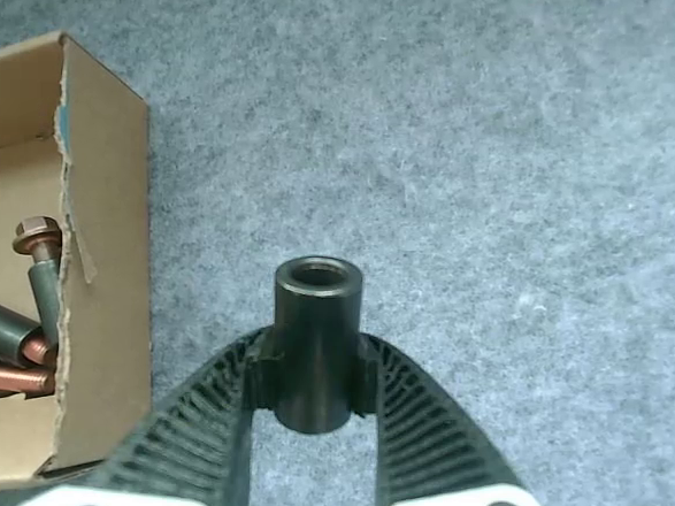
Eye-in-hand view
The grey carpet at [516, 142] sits 0.186 m from the camera.
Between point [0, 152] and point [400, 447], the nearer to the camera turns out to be point [400, 447].
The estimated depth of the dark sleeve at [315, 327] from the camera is 0.102 m.
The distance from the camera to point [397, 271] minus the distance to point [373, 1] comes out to -0.030 m.
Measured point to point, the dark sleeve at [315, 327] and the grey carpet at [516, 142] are 0.122 m apart.
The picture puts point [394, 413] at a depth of 0.097 m.
